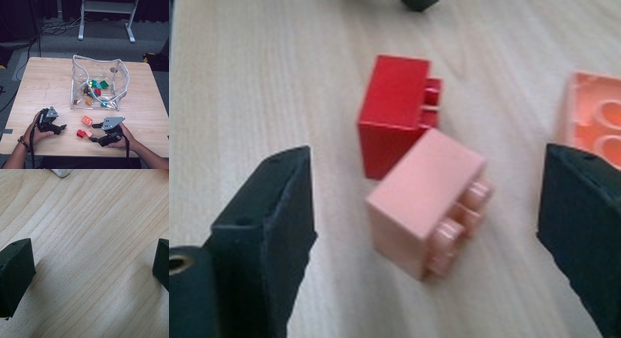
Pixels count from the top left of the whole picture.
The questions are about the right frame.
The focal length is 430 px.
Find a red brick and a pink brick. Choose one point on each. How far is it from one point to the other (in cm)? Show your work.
Red brick: pixel (397, 110), depth ≈ 13.4 cm
Pink brick: pixel (429, 201), depth ≈ 11.6 cm
Gap across the image ≈ 2.7 cm
Depth gap = 13.4 − 11.6 = 1.8 cm
Total distance = √(gap across the image² + depth gap²) = √(2.7² + 1.8²) = 3.2 cm
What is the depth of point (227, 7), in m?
0.220
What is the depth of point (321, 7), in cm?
21.7
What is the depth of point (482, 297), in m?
0.131
